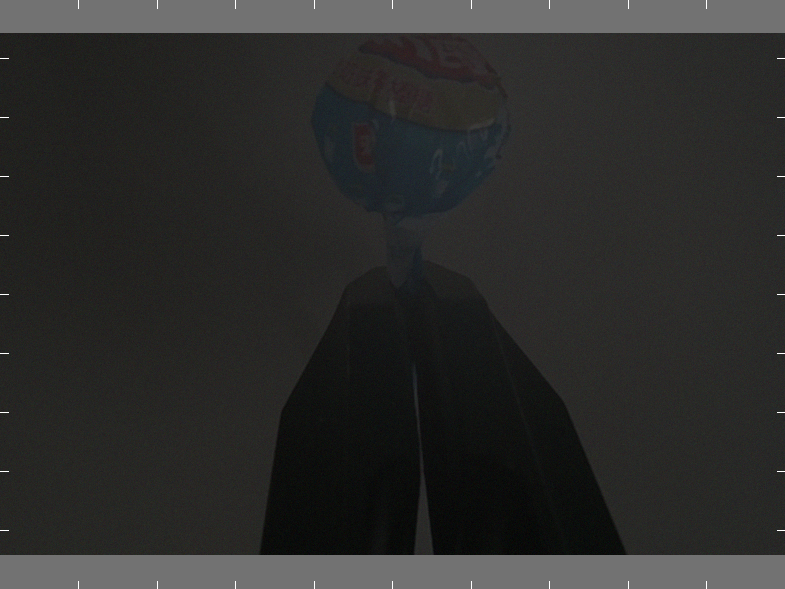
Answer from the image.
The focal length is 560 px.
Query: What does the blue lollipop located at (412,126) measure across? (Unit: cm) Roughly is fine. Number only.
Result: 3
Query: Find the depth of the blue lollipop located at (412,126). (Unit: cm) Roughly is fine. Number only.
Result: 7
